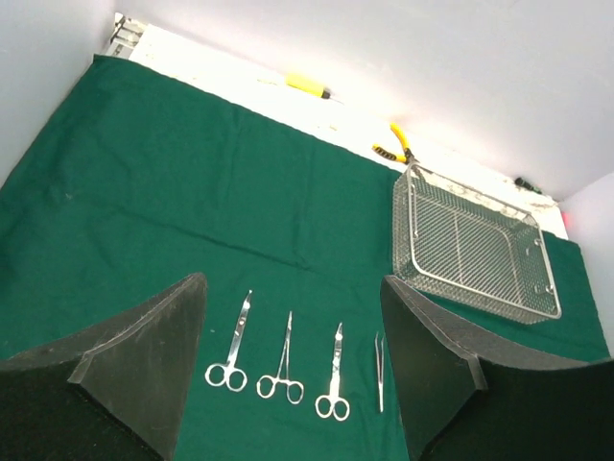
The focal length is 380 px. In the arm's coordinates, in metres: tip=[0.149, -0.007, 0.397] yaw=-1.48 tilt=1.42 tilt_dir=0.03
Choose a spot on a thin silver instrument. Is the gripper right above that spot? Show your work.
Thin silver instrument: pixel (275, 379)
Going straight down, the gripper lands at: (179, 398)
Error right in the picture ~ 0.123 m
Error up in the picture ~ 0.030 m
Picture right, in the arm's axes = (cos(yaw), sin(yaw)) = (cos(-1.48), sin(-1.48)) = (0.091, -0.996)
Picture up, in the arm's axes = (-sin(yaw), cos(yaw)) = (0.996, 0.091)
Move = error right * picture right + error up * picture up = 0.123 * (0.091, -0.996) + 0.030 * (0.996, 0.091) = (0.041, -0.120) m
New position = tip + move = (0.149, -0.007) + (0.041, -0.120) = (0.190, -0.127) m
Length of the move = sqrt(0.041**2 + (-0.120)**2) = 0.127 m
Lined up (within 0.02 m)? 0.127 >= 0.02, so no
